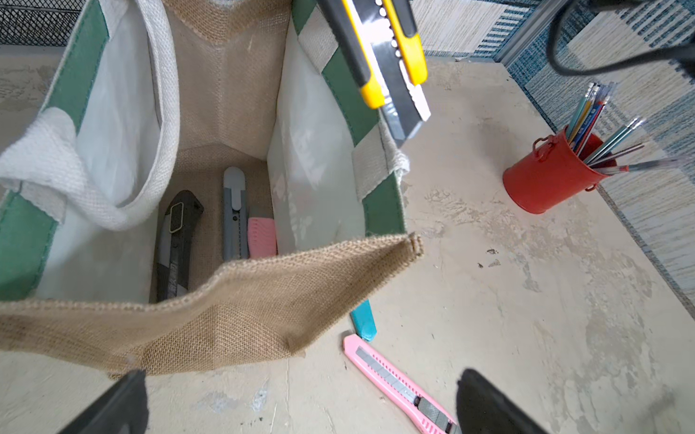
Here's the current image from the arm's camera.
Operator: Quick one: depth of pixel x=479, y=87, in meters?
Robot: 0.735 meters.
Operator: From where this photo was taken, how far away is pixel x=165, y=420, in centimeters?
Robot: 26.9 centimeters.
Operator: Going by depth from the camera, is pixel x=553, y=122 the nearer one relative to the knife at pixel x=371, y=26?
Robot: Nope.
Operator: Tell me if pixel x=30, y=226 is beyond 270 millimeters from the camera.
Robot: Nope.
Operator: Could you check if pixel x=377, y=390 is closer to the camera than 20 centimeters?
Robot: Nope.
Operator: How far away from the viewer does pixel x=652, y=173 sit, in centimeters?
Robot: 69.4 centimeters.
